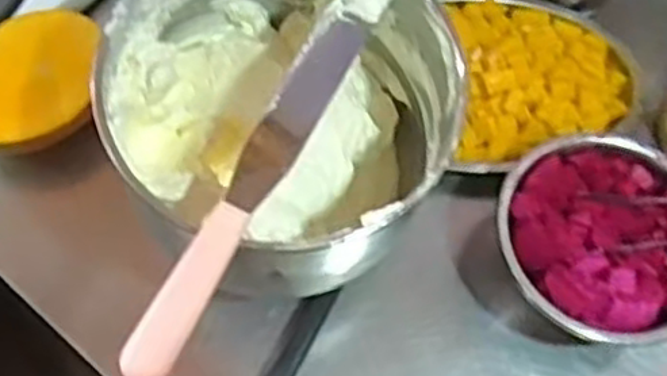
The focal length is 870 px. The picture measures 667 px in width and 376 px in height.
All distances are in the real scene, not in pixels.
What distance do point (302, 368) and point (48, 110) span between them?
0.947 ft

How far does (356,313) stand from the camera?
0.70 meters

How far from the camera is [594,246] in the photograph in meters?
0.66

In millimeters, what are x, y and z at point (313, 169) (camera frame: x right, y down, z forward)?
(-14, -13, 603)

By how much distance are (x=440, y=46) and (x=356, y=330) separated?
0.24 meters

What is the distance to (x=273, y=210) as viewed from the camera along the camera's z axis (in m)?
0.56

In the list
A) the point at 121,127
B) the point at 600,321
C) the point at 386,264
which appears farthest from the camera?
the point at 386,264

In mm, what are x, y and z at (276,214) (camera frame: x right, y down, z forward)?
(-37, 17, 565)

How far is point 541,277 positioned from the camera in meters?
0.65

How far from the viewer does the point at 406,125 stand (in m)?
0.67

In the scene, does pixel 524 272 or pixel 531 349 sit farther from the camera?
pixel 531 349

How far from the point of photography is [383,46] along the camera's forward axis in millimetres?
651

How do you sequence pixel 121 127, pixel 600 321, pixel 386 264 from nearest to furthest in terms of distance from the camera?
pixel 121 127 → pixel 600 321 → pixel 386 264

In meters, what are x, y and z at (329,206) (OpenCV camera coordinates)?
(-0.003, 0.012, 0.609)

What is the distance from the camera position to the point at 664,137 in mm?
767

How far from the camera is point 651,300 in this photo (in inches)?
25.87

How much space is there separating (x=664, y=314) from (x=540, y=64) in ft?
0.72

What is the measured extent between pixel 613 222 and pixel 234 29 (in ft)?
1.03

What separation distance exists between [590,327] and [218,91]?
1.003 feet

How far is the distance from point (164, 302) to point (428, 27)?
25.0 centimetres

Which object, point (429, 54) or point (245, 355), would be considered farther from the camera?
point (245, 355)

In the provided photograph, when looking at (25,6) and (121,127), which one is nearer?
(121,127)

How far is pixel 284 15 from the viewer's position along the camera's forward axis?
2.162ft
